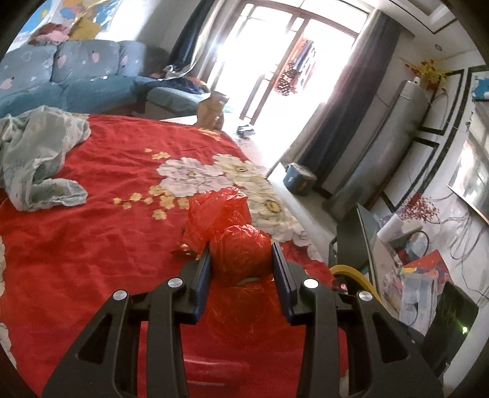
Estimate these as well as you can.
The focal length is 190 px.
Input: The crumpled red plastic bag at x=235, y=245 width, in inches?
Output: Approx. 1.4 in
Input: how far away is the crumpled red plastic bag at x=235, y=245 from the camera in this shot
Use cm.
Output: Approx. 10.7 cm
